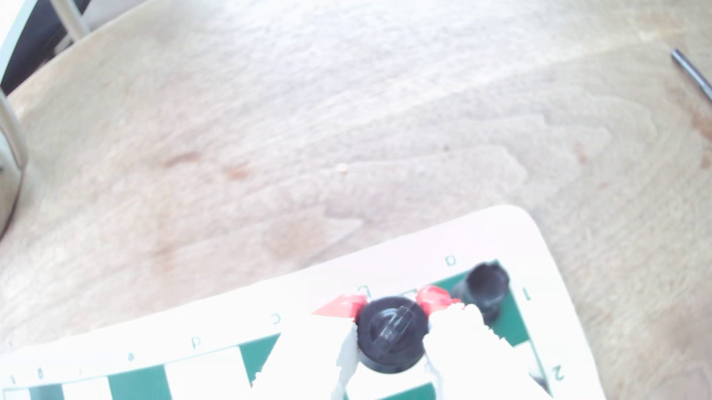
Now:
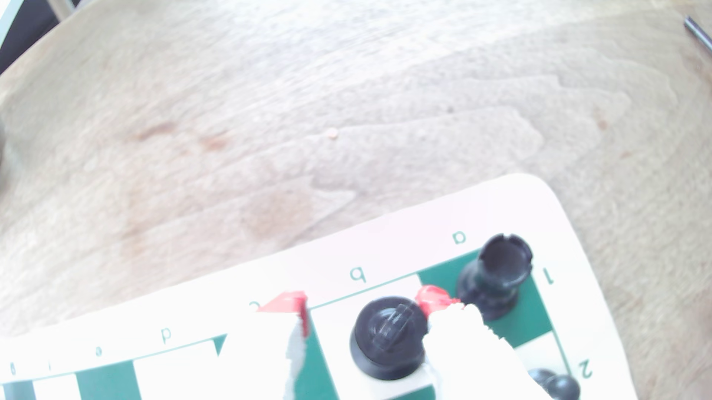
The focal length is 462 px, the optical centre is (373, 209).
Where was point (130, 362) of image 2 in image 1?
[162, 366]
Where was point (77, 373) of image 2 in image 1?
[109, 377]
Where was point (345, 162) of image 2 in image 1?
[353, 194]
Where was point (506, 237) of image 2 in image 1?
[489, 264]
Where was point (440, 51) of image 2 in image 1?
[438, 92]
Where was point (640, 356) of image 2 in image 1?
[609, 363]
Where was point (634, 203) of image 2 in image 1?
[608, 230]
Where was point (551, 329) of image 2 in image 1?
[528, 339]
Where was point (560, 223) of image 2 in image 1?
[539, 248]
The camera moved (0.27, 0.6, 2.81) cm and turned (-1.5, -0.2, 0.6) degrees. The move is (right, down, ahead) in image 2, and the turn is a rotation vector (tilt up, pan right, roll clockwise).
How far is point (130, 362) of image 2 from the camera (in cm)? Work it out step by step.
Match in image 1: (162, 366)
Lens distortion: too large to triangulate
Estimated depth ~ 14.4 cm
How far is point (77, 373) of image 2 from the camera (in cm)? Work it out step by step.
Match in image 1: (109, 377)
Lens distortion: too large to triangulate
Estimated depth ~ 14.1 cm
